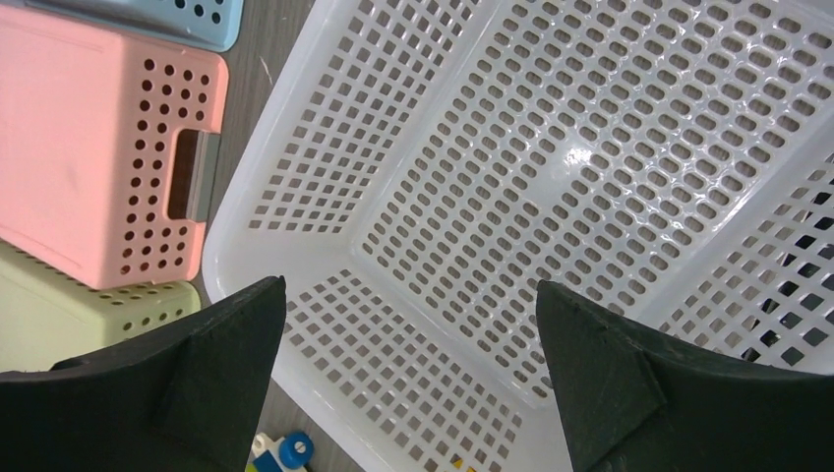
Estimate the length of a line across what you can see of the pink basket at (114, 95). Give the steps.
True span ≈ 18.9 cm
Edge pixels: (77, 278), (116, 31)
Apparent span = sqrt((116 - 77)^2 + (278 - 31)^2) = 250 px
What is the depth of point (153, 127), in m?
0.323
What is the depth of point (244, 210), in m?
0.237
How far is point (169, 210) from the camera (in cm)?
35.8
